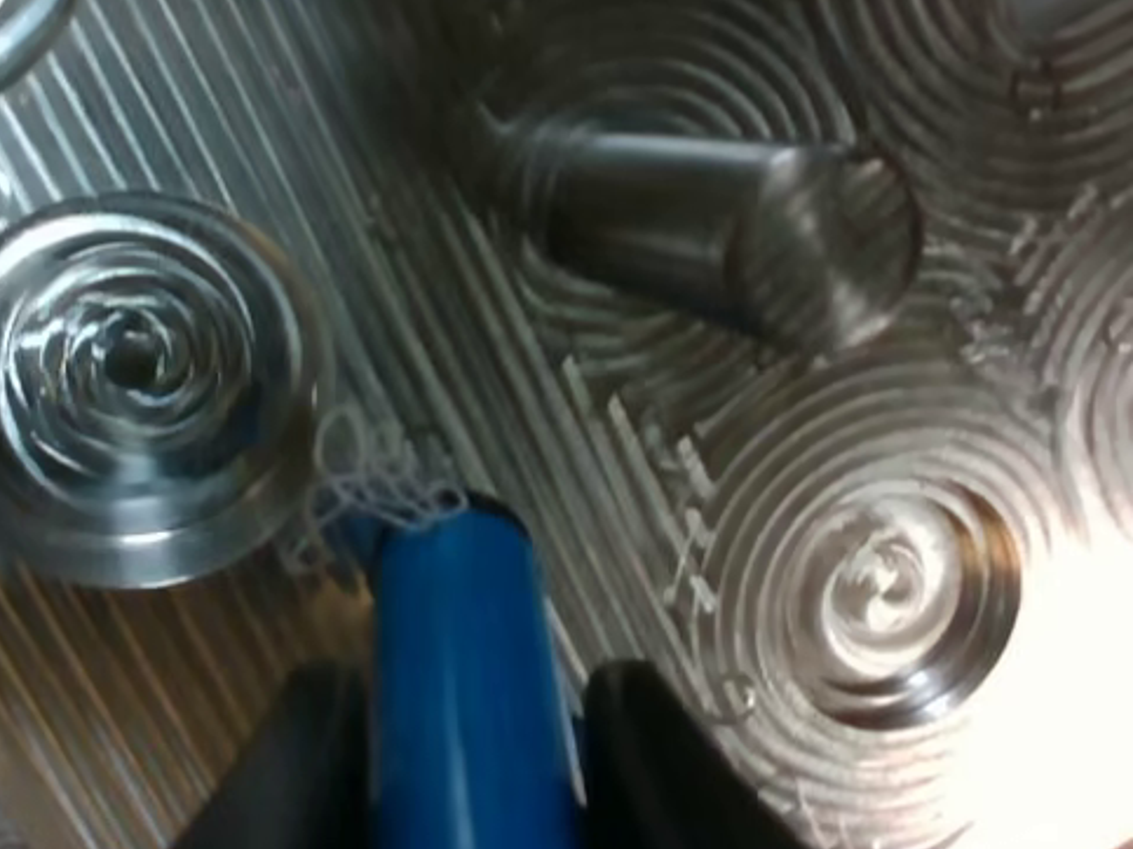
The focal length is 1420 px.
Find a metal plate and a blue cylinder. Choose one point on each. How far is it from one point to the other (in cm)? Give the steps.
Metal plate: pixel (864, 547), depth ≈ 16.7 cm
Blue cylinder: pixel (472, 782), depth ≈ 10.3 cm
Difference in the image plane ≈ 4.9 cm
Depth difference = 16.7 − 10.3 = 6.4 cm
Straight-line distance = √(difference in the image plane² + depth difference²) = √(4.9² + 6.4²) = 8.1 cm
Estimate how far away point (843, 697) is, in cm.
17.0
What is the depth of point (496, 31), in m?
0.14
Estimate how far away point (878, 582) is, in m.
0.17
